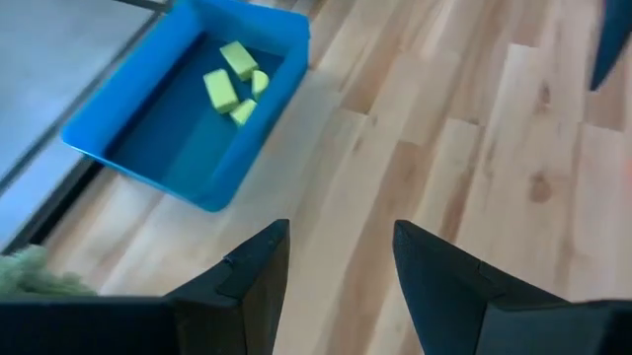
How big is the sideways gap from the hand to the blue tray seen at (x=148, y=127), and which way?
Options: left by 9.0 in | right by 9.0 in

left by 9.0 in

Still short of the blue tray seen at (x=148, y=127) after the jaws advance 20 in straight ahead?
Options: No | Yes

No

